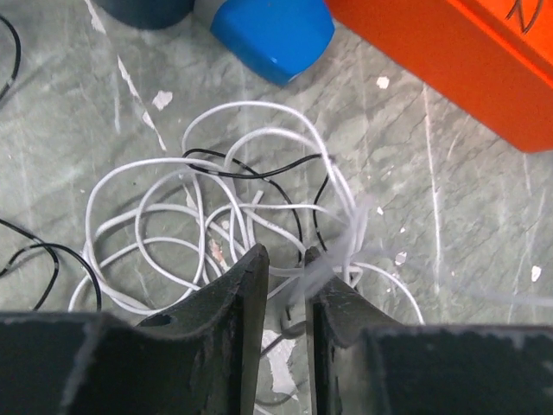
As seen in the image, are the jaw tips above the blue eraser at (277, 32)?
No
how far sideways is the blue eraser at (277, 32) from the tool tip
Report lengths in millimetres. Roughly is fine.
Left: 4 mm
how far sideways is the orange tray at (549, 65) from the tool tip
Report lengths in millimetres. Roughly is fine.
Right: 115 mm
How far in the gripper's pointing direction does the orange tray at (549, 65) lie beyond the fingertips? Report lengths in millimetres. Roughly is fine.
72 mm
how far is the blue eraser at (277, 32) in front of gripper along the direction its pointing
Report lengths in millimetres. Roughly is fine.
75 mm
